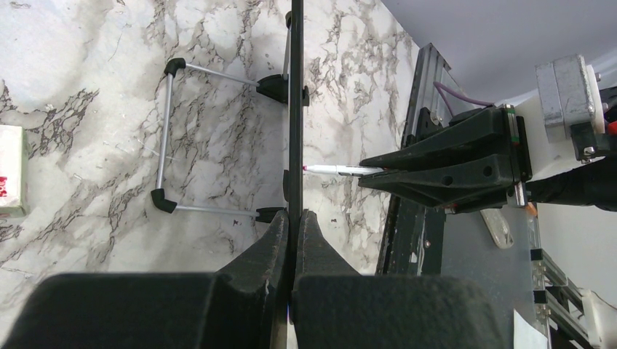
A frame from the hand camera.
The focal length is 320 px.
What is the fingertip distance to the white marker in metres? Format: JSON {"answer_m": 0.151}
